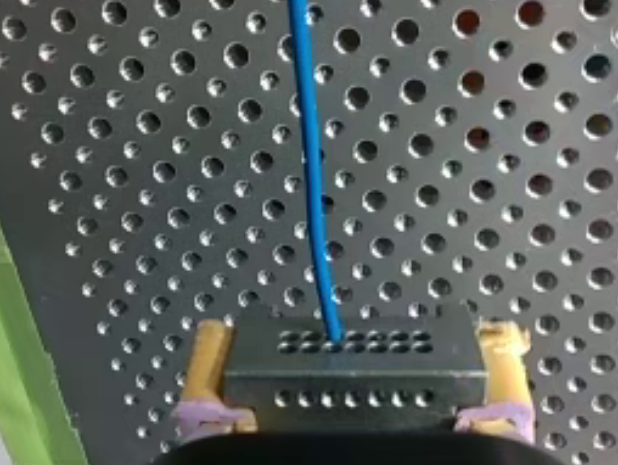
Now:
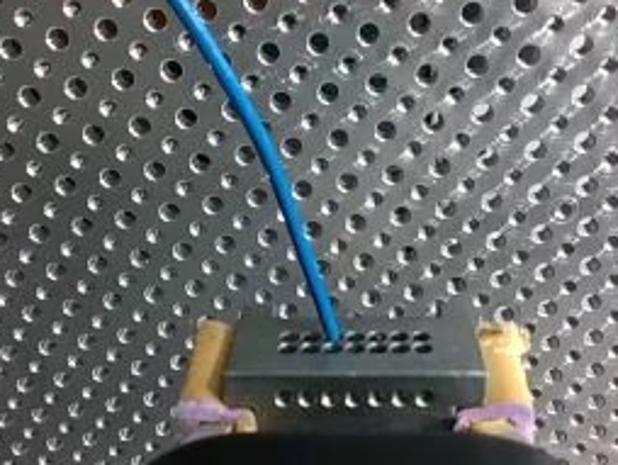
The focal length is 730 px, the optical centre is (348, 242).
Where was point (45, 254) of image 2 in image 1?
[382, 271]
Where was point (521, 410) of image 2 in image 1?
on the gripper
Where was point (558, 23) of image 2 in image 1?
out of view
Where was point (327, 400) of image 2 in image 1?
moved
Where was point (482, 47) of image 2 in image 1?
out of view
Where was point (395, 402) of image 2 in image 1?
moved
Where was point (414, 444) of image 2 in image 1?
on the gripper
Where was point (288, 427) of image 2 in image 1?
on the gripper
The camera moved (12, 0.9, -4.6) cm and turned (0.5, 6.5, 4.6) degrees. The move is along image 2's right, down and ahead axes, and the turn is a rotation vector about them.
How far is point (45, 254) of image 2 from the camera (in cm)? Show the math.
Same point in image 1: (382, 271)
Lens distortion: small
Without the rotation = (382, 271) rotated by (-0.5, -6.5, -4.6) degrees = (302, 278)
Disparity in x = 302 - 45 = 257 px
Pixels from centre = 302 - 348 = -46 px
Depth = (focal length * move right - pixels from centre * move ahead) / disparity = (730 * 12 - (-46) * (-4.6)) / 257 = (8760 - 211.6) / 257 = 8548.4 / 257 = 33.3 cm
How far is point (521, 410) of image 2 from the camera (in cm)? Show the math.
Same point in image 1: it moves with the camera, so can't triangulate
Estimated depth: about 11.4 cm
